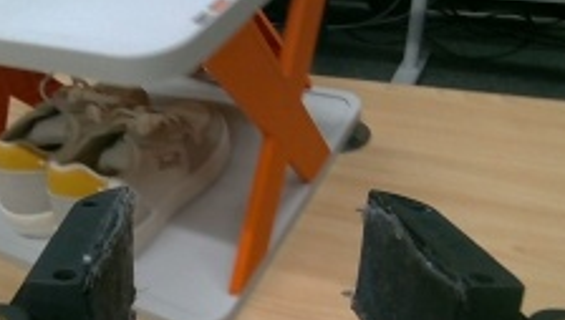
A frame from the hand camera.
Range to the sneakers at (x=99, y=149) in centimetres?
33.6 centimetres

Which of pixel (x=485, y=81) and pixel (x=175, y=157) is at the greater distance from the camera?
pixel (x=485, y=81)

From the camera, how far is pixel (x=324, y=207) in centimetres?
37.9 centimetres

